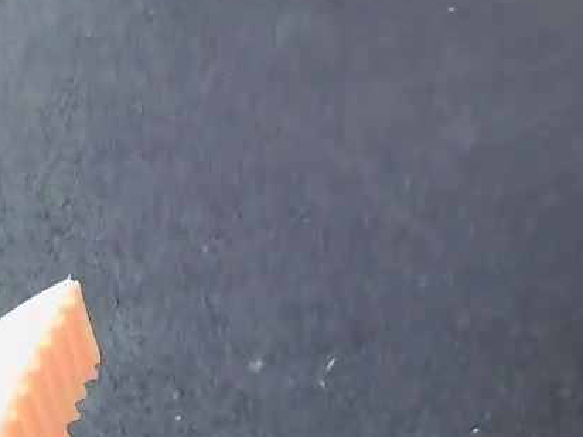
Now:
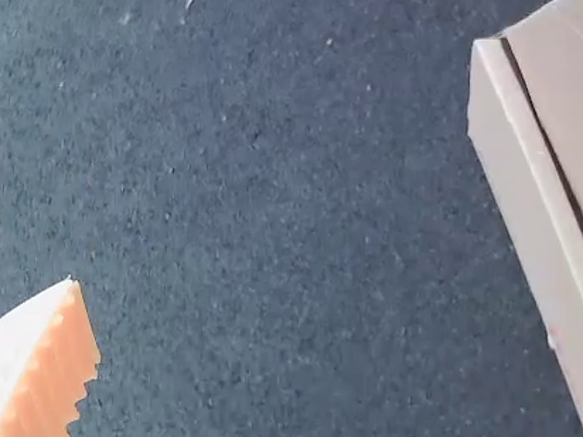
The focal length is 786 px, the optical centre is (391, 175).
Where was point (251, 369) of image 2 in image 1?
out of view
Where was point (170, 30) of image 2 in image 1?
[307, 390]
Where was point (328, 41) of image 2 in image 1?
[474, 431]
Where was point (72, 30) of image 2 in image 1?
[193, 362]
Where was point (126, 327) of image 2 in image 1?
out of view
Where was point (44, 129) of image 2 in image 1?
out of view
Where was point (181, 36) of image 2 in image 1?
[319, 399]
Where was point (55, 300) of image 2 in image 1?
on the gripper
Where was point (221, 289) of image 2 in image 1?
out of view
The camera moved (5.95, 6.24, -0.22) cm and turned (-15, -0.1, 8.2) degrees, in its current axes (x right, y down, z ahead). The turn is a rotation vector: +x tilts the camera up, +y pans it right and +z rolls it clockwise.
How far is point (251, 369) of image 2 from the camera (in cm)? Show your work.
Same point in image 1: out of view, so can't triangulate
Depth ≈ 26.6 cm
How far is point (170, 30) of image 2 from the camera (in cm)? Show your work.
Same point in image 1: (307, 390)
Lens distortion: too large to triangulate
Depth ≈ 27.9 cm
